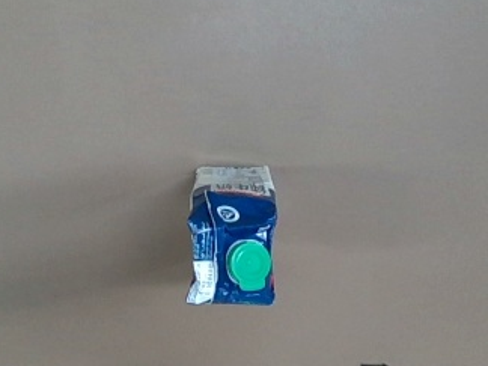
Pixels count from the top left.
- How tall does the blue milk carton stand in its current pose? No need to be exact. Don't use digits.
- Twenty-one centimetres.
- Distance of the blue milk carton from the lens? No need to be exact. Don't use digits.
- Forty-three centimetres.
